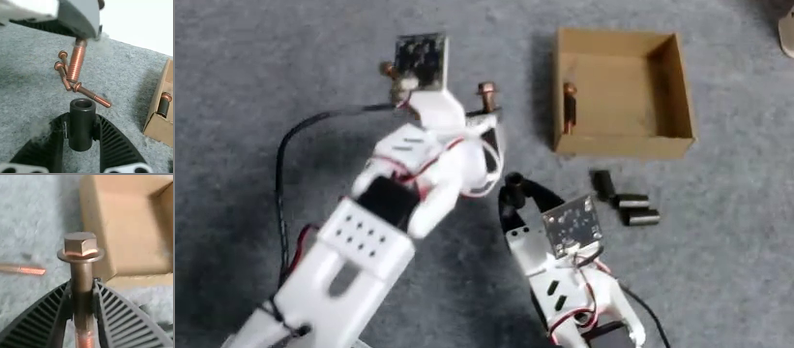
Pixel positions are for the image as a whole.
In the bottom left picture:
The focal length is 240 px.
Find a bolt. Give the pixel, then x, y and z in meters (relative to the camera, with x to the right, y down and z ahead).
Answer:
(80, 250), at (-0.003, -0.005, 0.110)

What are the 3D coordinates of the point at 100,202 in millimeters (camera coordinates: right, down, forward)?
(17, -70, 285)

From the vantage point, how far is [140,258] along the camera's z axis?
339mm

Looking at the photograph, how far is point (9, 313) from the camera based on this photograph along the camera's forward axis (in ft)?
0.807

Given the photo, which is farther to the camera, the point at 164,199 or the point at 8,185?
the point at 164,199

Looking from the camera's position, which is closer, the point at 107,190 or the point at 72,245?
the point at 72,245

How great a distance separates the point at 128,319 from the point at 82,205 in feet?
0.824

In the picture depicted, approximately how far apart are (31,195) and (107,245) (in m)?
0.125

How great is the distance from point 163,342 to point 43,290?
0.199 meters

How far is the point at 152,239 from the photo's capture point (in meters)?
0.363

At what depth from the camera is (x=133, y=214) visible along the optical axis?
0.369 metres

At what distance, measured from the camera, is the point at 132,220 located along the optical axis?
1.192 feet

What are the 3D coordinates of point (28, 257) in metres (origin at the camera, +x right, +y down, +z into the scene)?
(-0.067, -0.005, 0.279)

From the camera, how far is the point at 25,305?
25.5 cm

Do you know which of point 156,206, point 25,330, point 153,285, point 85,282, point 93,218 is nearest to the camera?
point 25,330

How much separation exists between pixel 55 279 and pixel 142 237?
0.500ft

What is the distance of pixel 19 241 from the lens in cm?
28.3

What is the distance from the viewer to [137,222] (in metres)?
0.366
